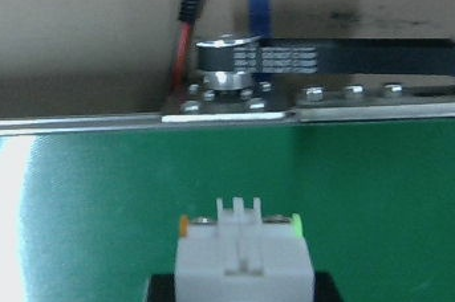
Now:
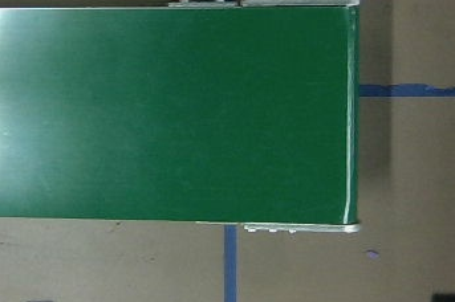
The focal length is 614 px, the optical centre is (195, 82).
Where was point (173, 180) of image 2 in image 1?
out of view
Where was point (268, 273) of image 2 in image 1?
out of view
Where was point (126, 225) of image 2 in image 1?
out of view
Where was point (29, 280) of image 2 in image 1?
out of view
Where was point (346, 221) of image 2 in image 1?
out of view
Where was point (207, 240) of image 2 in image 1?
out of view
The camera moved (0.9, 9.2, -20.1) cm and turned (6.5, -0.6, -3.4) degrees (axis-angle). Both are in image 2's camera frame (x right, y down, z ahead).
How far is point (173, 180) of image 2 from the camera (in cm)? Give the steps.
In image 1: out of view, so can't triangulate
Depth by eye ≈ 43.0 cm
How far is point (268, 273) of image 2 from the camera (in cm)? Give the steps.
In image 1: out of view, so can't triangulate
Depth by eye ≈ 49.6 cm
